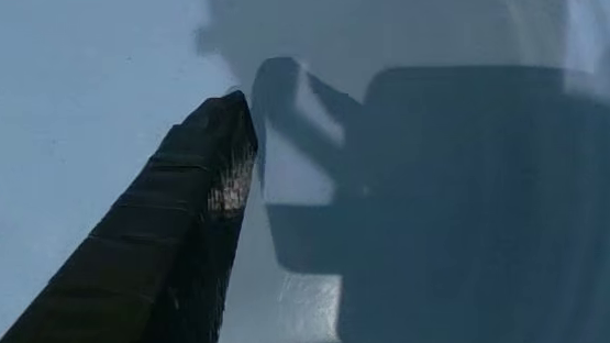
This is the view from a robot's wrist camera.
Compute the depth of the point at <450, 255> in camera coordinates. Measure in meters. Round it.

0.14 meters

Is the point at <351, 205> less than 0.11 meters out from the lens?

No

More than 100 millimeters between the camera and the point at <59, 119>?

Yes

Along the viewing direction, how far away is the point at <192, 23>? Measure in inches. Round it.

6 inches

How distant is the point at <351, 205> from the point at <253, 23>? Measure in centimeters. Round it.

4 centimeters

